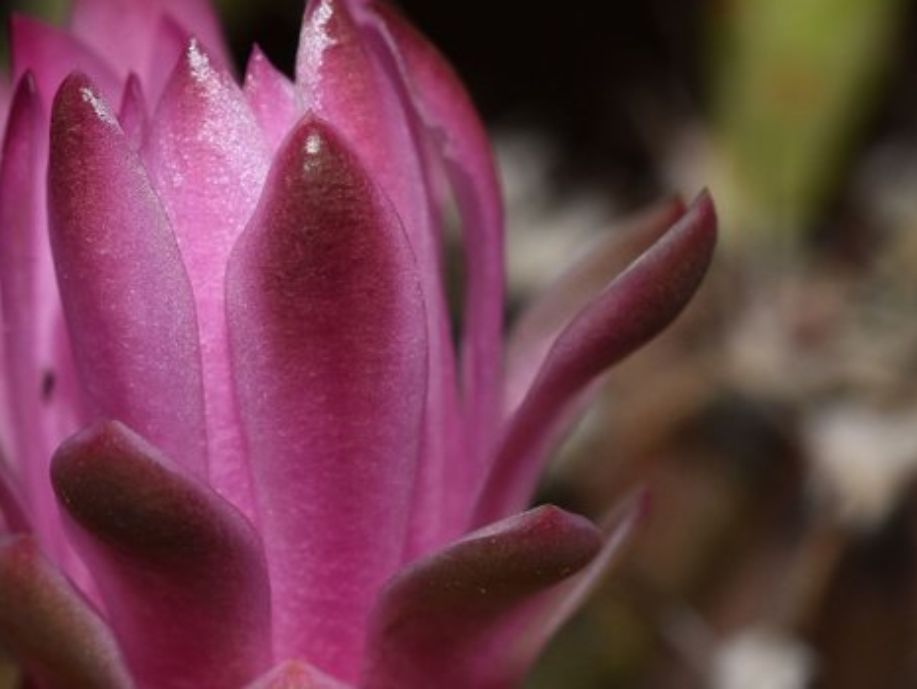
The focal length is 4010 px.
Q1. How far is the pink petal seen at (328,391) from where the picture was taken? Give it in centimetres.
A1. 10.1 centimetres

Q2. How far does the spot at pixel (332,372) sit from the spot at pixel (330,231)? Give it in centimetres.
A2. 0.4 centimetres

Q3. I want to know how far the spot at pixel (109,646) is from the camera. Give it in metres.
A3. 0.104 metres

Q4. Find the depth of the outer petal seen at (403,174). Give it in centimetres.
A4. 10.5 centimetres

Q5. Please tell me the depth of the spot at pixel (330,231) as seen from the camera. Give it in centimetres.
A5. 10.0 centimetres

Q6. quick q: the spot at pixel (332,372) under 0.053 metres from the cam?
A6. No

